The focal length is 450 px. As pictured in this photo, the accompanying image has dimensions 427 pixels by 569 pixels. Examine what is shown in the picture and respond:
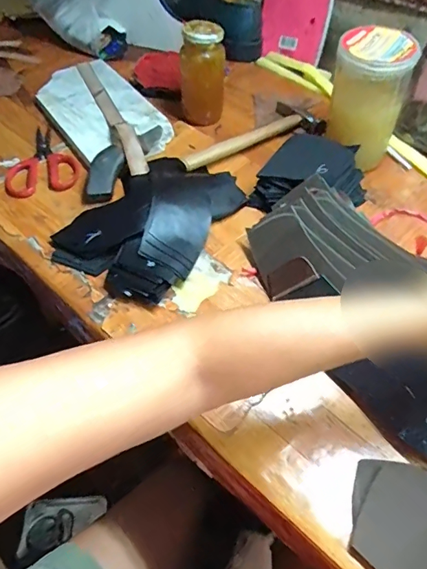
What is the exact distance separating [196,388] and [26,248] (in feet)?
1.183

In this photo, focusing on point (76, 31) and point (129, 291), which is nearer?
point (129, 291)

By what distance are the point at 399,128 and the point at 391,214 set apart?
17.5cm

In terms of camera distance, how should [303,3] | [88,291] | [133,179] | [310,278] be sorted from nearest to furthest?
[310,278] < [88,291] < [133,179] < [303,3]

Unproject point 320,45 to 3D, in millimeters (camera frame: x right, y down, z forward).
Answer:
(203, -454, 851)

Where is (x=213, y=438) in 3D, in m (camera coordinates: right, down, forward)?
(0.000, 0.139, 0.405)

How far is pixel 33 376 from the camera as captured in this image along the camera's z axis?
0.254 m

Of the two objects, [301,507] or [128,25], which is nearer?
[301,507]

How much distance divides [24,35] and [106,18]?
0.680 ft

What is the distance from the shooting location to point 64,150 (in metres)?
0.677

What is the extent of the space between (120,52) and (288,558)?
0.894m

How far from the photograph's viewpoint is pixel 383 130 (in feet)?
2.042

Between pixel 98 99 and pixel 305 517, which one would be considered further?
pixel 98 99

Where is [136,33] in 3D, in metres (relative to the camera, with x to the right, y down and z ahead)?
(-0.157, -0.516, 0.921)

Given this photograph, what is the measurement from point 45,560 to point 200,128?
0.649 meters

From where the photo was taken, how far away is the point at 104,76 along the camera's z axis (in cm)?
79.0

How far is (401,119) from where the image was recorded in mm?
686

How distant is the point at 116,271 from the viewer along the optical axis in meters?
0.523

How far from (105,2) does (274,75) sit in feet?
1.175

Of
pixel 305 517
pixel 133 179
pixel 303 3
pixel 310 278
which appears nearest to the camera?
pixel 305 517

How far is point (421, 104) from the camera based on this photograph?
2.166 feet

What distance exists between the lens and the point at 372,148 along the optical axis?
0.635 meters

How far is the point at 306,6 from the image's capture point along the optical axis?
2.794ft
